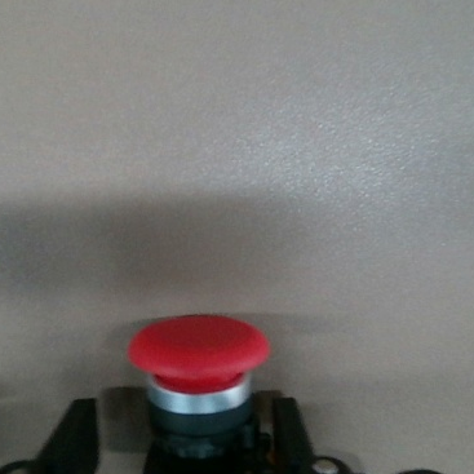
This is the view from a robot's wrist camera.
1. Where along the depth axis is the red cap @ 196,354, counting from the camera?
I'd say 0.139 m.
2. Tell me how long the red cap @ 196,354 is, end to end.
I'd say 0.040 m.
